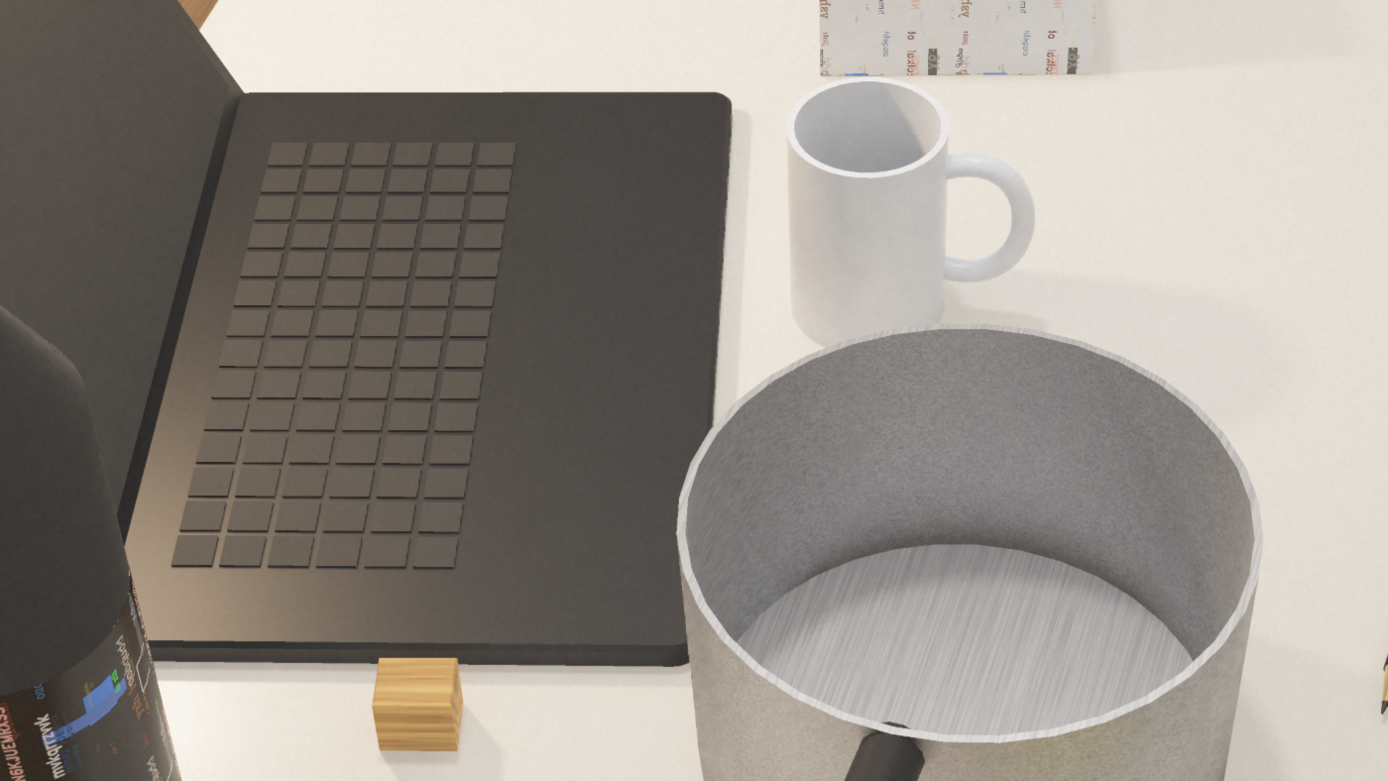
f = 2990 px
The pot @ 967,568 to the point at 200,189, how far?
About 39 centimeters
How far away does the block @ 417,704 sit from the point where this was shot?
About 109 centimeters
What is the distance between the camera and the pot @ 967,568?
About 116 centimeters
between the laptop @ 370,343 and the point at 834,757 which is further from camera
The laptop @ 370,343
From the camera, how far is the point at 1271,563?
About 116 centimeters
